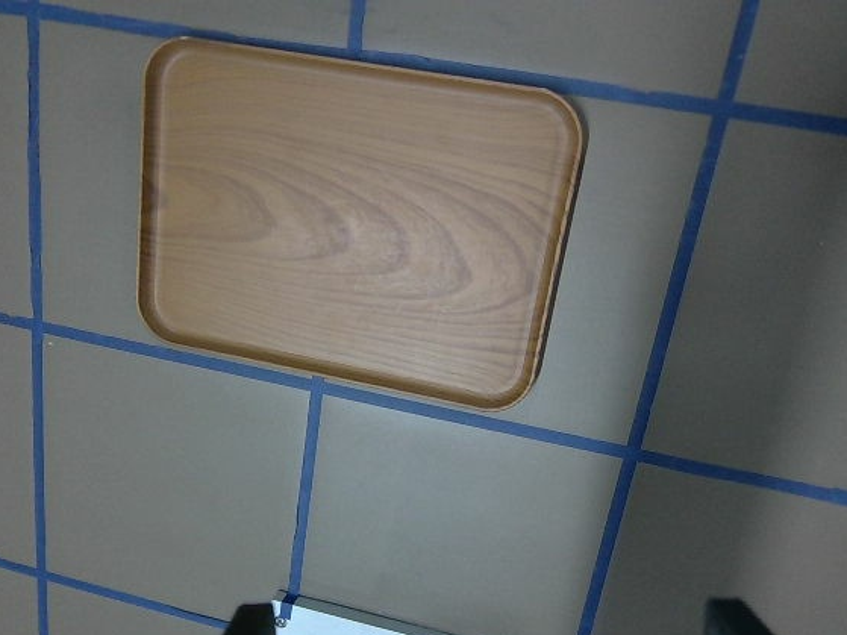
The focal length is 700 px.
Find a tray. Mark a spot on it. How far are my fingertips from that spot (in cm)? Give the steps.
Where the fingertips would meet: pixel (485, 617), depth ~ 16.0 cm
Tray: pixel (355, 220), depth ~ 49.7 cm
Ahead = object depth - fingertip depth = 49.7 - 16.0 = 33.7 cm
Right of the fingertips ~ -6.8 cm
Down from the fingertips ~ -15.9 cm
Total distance = sqrt(ahead**2 + right**2 + down**2) = sqrt(33.7**2 + (-6.8)**2 + (-15.9)**2) = 37.9 cm
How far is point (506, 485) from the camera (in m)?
0.532
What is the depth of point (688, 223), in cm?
45.7
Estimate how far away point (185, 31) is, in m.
0.484
